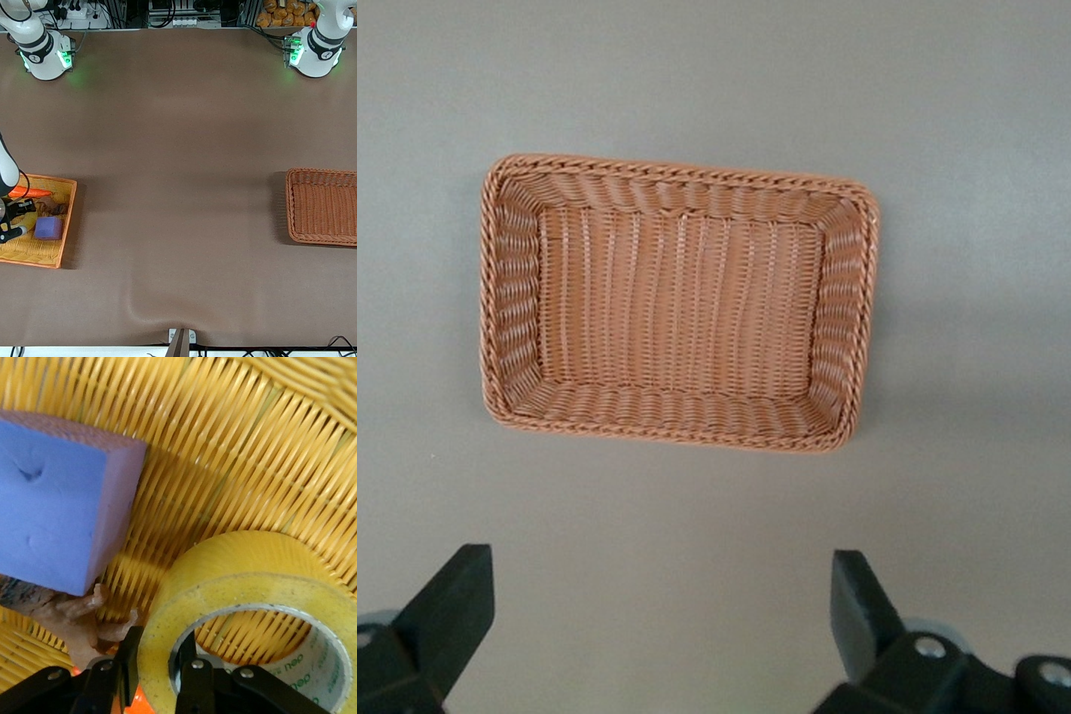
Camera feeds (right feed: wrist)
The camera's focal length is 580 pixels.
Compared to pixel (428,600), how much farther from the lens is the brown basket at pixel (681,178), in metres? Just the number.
0.374

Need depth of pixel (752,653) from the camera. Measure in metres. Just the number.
0.637

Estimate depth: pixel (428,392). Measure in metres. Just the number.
0.584

